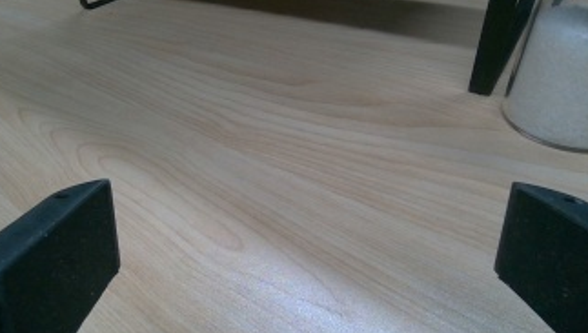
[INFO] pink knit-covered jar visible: no
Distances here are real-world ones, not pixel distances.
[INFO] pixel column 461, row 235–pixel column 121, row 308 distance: 5 inches
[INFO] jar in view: yes
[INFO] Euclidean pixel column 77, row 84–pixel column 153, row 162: 5 inches
